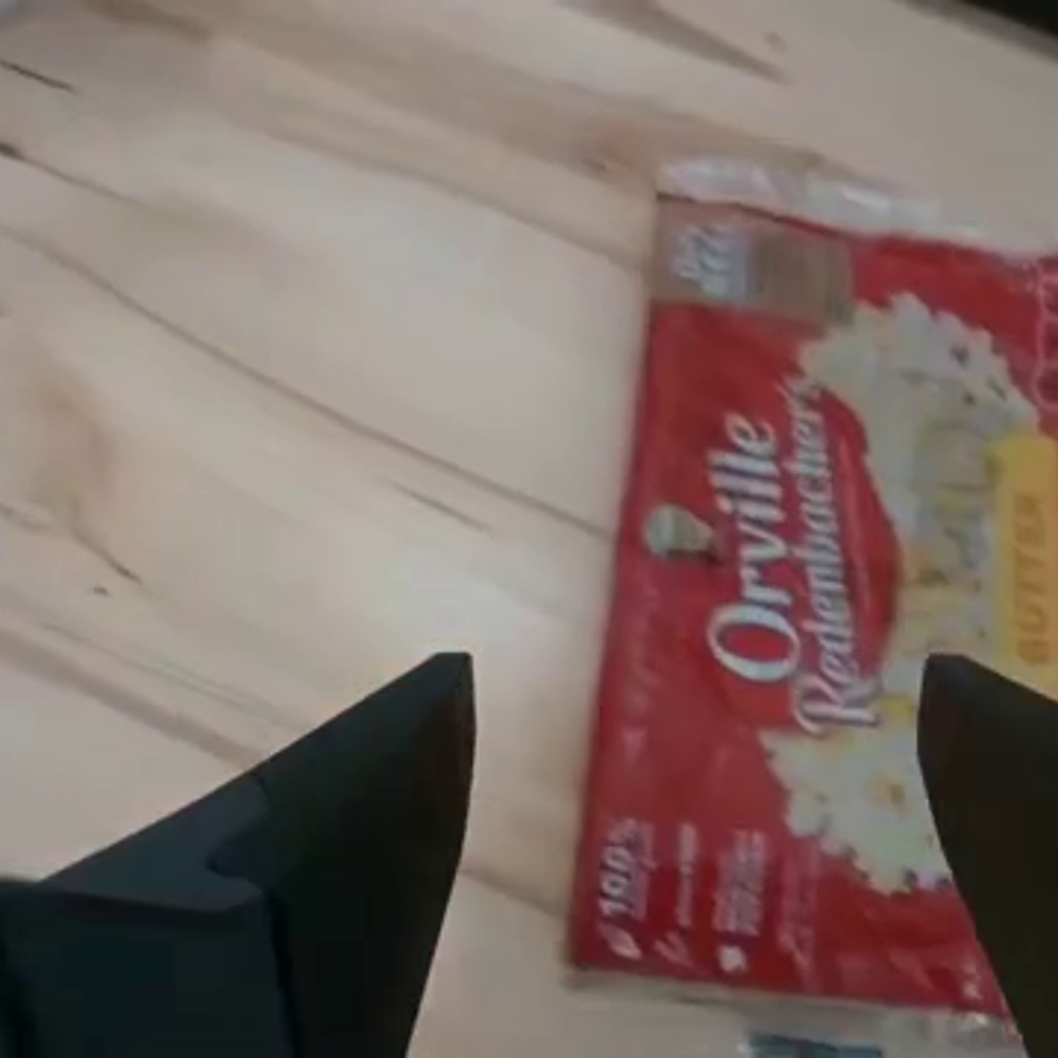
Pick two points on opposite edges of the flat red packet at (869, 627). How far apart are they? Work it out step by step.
Real span ~ 15.6 cm
Endpoints: (823, 998), (920, 219)
Span in pixels = sqrt((920 - 823)**2 + (998 - 219)**2) = 785 px
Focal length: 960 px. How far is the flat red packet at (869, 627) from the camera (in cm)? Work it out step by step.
Distance = focal length * real span / span in pixels = 960 * 15.6 / 785 = 19.1 cm
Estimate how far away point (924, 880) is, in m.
0.164
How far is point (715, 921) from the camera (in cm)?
16.0
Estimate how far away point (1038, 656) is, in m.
0.176
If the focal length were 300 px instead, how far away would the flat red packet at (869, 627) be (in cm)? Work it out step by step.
Distance = focal length * real span / span in pixels = 300 * 15.6 / 785 = 6.0 cm
